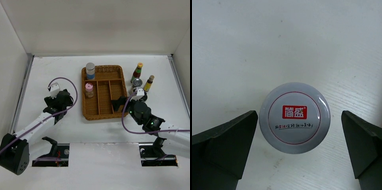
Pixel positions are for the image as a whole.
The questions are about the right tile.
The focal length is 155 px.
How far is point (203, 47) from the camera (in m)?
0.23
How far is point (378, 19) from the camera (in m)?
0.24
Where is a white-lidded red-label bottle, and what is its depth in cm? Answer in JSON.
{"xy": [294, 117], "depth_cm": 13.0}
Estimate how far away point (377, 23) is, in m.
0.24
